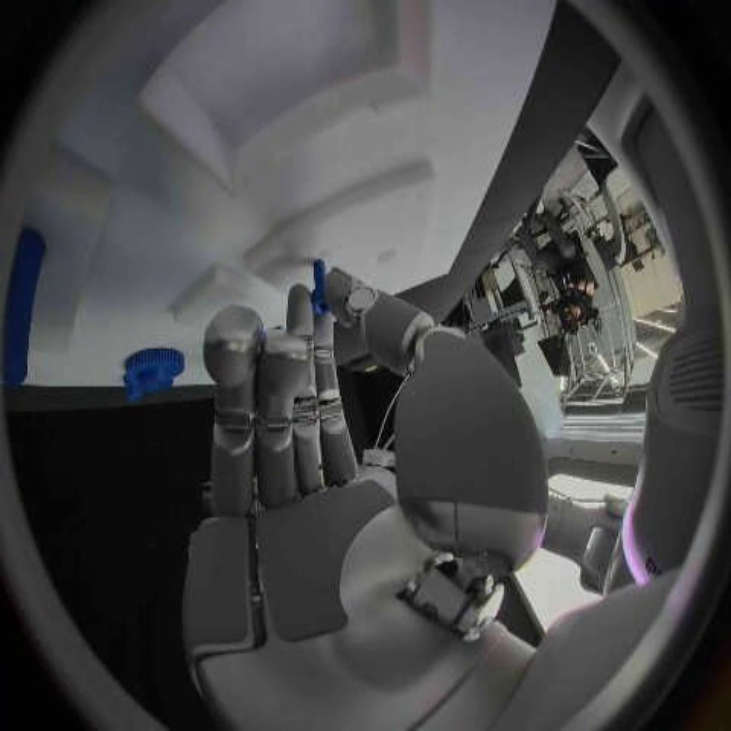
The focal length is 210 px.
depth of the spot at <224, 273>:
106 mm
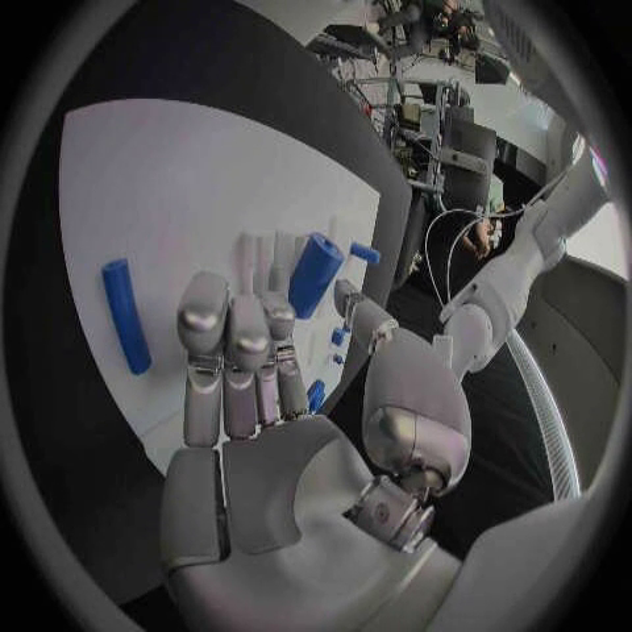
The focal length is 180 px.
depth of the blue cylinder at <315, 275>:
154 mm
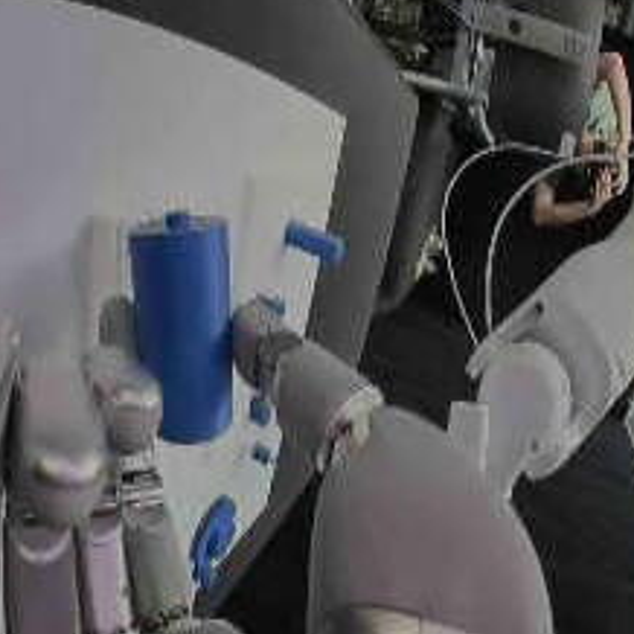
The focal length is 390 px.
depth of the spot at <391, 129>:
546 mm
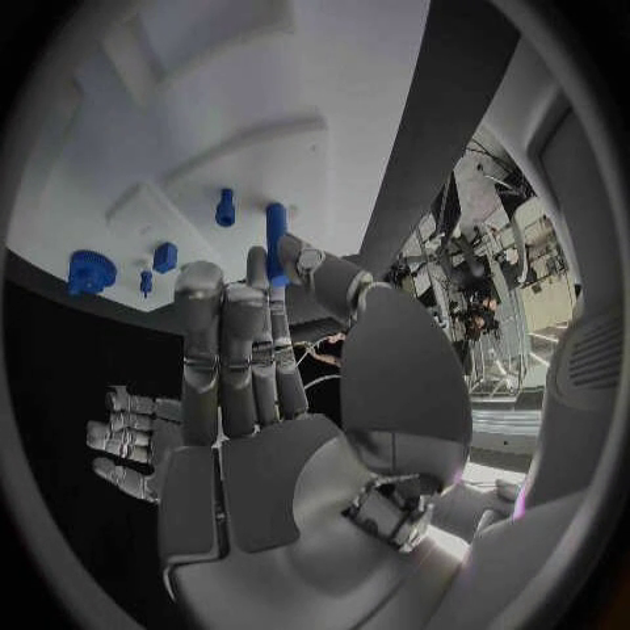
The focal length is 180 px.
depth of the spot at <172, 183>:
88 mm
